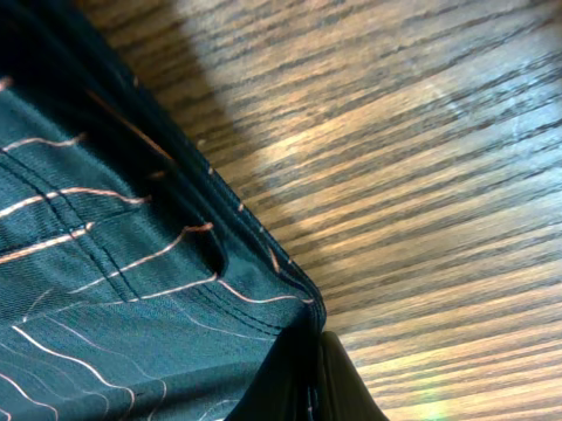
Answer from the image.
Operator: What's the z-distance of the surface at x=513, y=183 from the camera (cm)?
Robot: 6.6
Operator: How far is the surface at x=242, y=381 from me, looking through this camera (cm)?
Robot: 11.2
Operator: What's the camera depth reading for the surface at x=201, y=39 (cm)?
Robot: 5.4
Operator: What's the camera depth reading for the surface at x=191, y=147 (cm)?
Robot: 6.6
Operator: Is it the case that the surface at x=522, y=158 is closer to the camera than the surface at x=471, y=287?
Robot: yes
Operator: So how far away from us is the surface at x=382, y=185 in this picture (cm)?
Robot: 6.8
